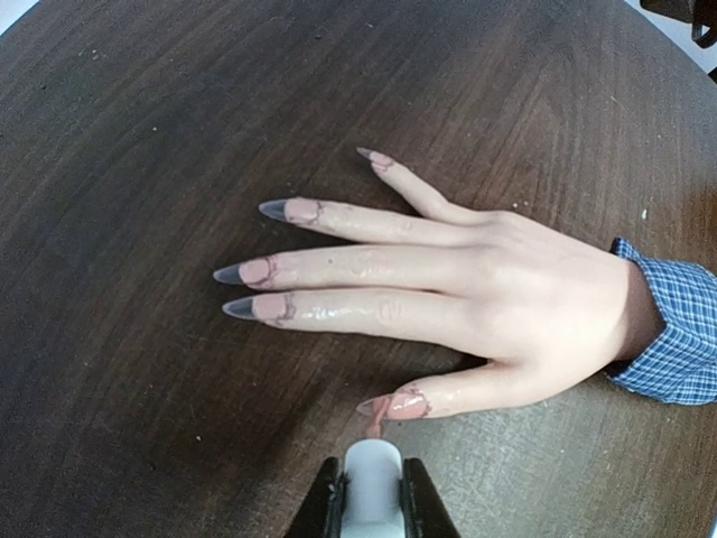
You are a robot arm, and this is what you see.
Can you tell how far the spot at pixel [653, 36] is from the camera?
Roughly 0.308 m.
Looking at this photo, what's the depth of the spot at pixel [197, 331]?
Approximately 0.147 m.
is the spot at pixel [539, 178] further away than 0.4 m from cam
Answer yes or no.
No.
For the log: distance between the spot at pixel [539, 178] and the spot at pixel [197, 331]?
Approximately 0.195 m.
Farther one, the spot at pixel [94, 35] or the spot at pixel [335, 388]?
I think the spot at pixel [94, 35].
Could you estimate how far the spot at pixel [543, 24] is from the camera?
Estimated at 0.251 m.
